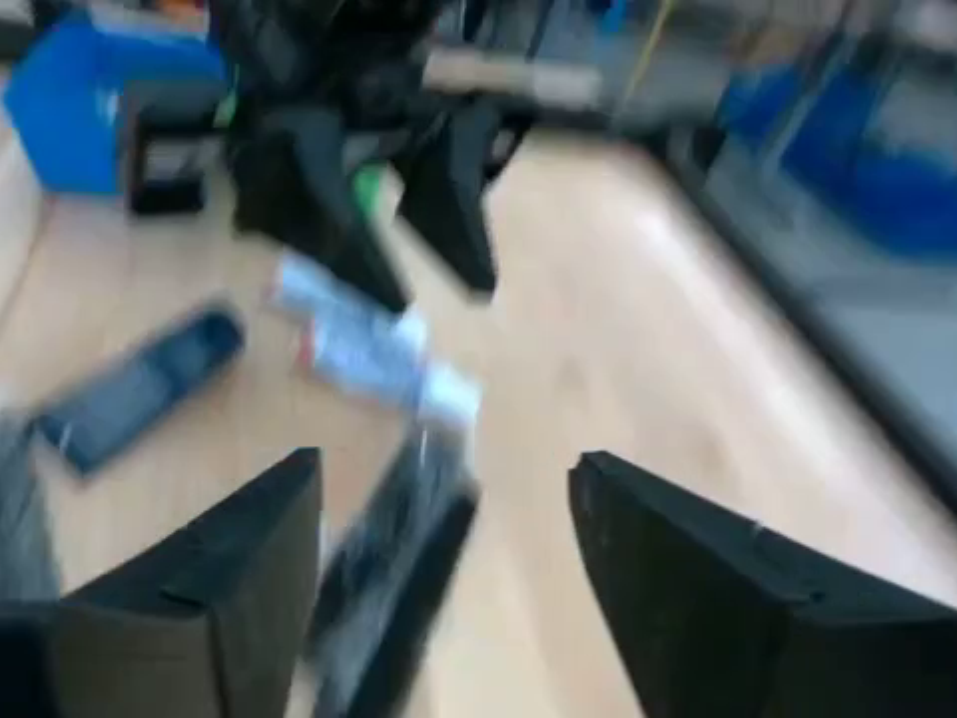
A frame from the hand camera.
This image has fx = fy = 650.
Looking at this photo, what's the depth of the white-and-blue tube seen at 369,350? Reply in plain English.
0.338 meters or so.
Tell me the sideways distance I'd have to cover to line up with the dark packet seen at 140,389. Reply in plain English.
0.119 meters left, approximately.
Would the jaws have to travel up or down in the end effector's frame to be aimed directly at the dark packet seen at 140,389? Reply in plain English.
In gripper coordinates, the vertical direction toward the dark packet seen at 140,389 is down.
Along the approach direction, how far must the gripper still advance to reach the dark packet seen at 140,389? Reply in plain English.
0.169 meters in the pointing direction.
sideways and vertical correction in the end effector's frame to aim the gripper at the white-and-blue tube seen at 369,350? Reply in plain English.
It's 0.019 meters left and 0.057 meters down in the gripper's frame.
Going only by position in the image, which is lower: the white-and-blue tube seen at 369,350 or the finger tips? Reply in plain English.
In the image, the finger tips appear lower than the white-and-blue tube seen at 369,350.
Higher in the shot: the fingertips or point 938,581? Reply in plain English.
In the shot, the fingertips appear higher than point 938,581.
